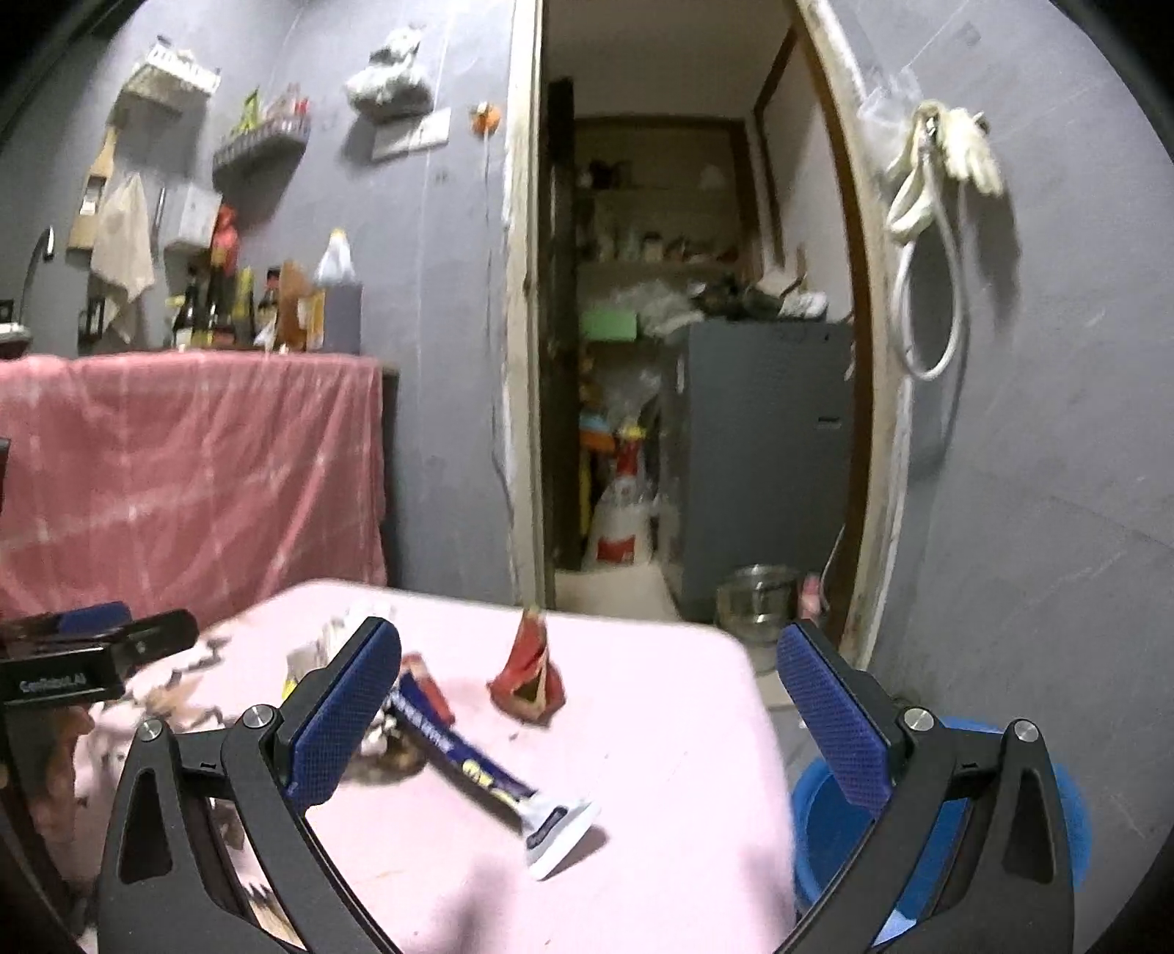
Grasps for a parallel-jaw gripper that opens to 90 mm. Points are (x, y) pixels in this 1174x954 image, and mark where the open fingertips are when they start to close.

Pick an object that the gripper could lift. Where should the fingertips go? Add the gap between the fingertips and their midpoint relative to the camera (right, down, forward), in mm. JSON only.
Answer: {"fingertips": [[500, 648], [575, 691]], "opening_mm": 72, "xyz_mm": [-31, 116, 277]}

